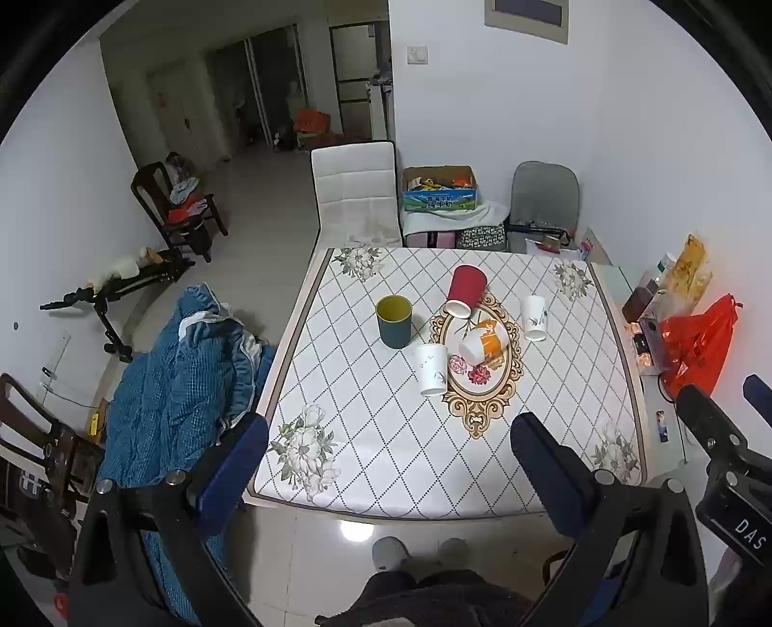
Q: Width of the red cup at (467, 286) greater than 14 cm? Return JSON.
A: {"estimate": false}
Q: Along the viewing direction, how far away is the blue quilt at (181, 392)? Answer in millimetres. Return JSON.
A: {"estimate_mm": 840}
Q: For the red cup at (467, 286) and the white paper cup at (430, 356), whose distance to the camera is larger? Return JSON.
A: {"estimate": "red cup"}
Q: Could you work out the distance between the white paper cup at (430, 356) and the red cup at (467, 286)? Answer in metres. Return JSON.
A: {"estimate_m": 0.208}
